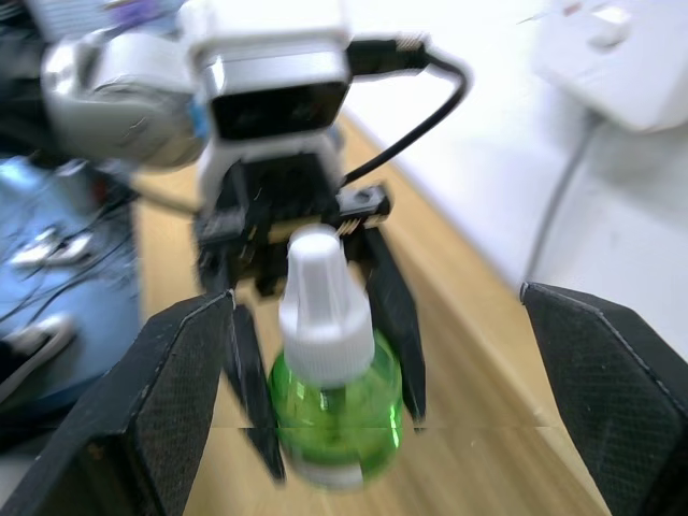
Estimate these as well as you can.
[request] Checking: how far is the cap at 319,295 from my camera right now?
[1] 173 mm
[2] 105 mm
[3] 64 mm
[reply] 2
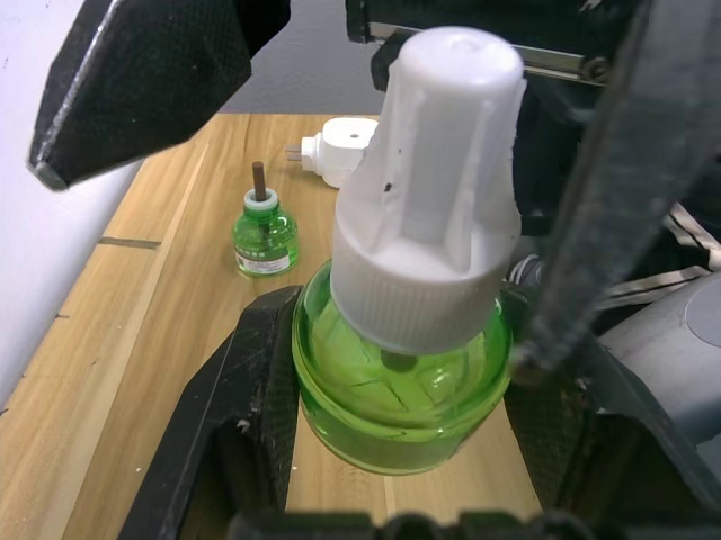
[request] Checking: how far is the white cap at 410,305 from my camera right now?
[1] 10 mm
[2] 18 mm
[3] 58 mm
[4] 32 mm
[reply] 3
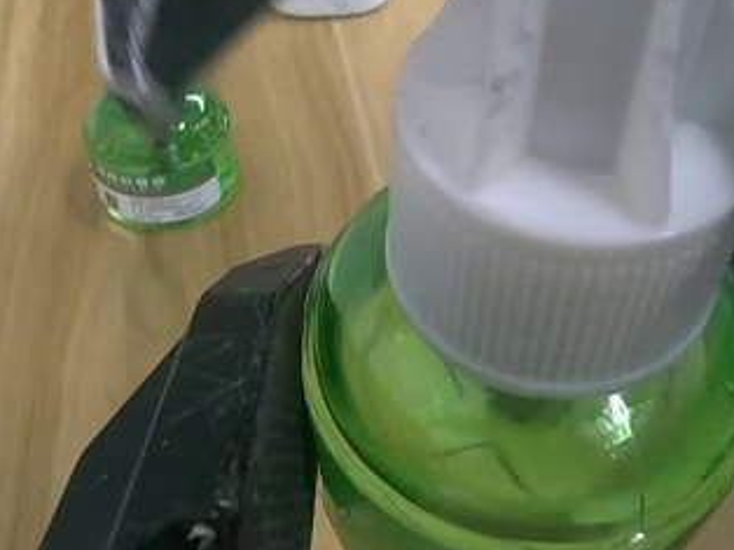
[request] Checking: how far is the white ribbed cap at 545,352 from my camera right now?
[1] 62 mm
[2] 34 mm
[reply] 1
